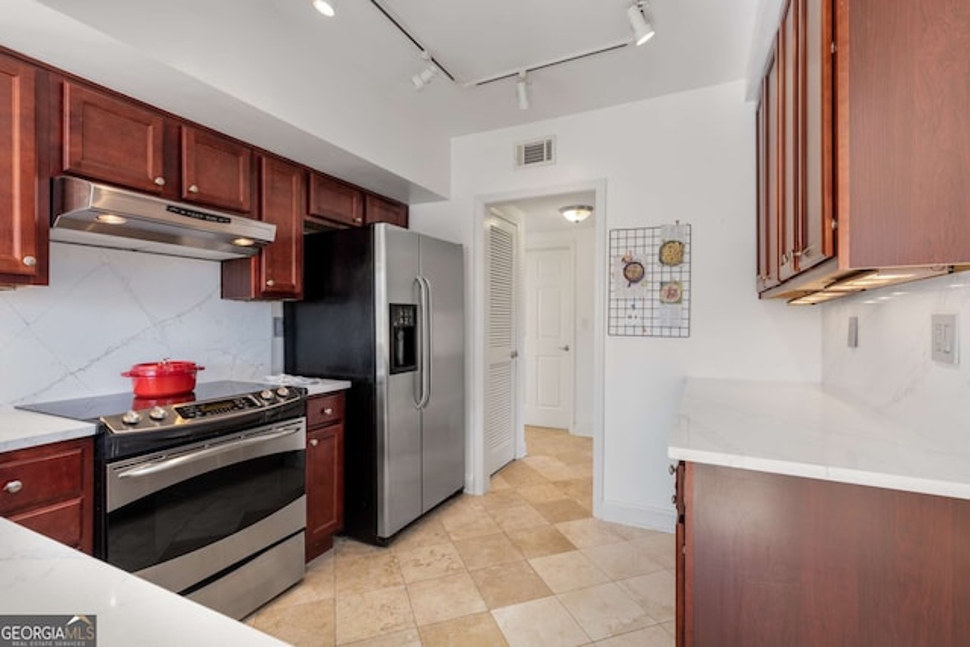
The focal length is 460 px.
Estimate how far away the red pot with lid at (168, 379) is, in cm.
198.3
